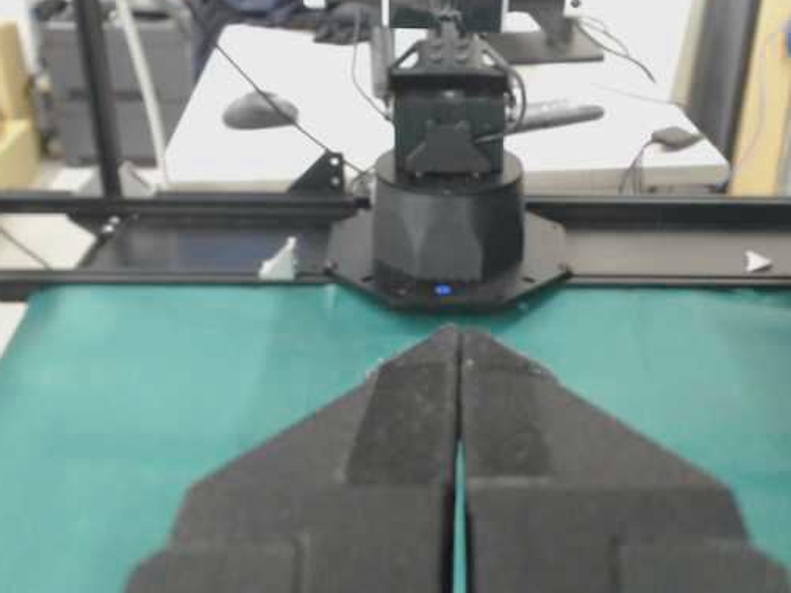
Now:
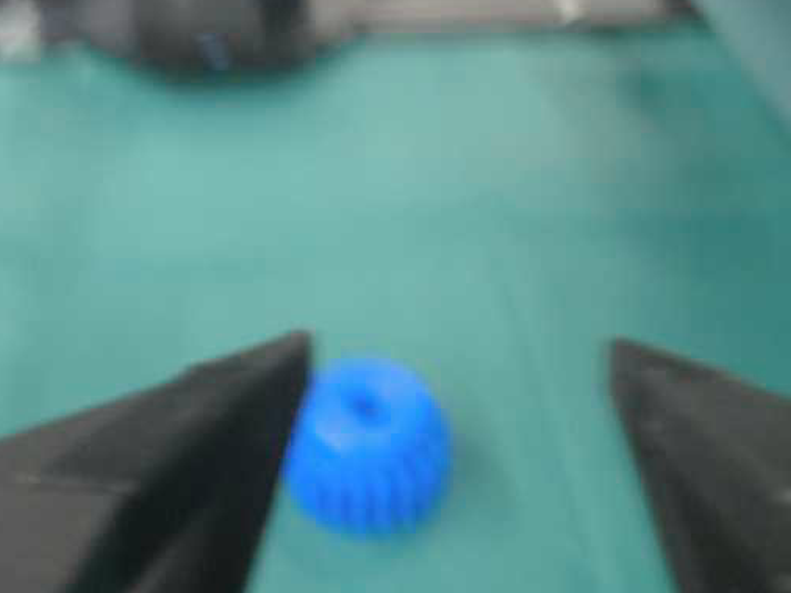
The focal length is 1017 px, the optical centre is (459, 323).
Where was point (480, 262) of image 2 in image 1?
hidden
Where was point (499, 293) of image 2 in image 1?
hidden
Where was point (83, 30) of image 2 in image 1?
[331, 261]
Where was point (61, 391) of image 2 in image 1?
hidden
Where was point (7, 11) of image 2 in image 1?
[268, 241]
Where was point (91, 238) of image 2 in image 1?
hidden
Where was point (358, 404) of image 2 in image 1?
out of view
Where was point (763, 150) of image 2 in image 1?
out of view
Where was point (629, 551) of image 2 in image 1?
out of view
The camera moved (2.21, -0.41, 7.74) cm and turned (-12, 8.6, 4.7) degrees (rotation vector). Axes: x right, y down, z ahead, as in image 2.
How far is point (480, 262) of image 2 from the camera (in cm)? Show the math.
Match in image 1: hidden, so can't triangulate
Depth by eye ≈ 54.3 cm
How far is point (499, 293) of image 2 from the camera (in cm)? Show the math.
Match in image 1: hidden, so can't triangulate
Depth by eye ≈ 52.3 cm
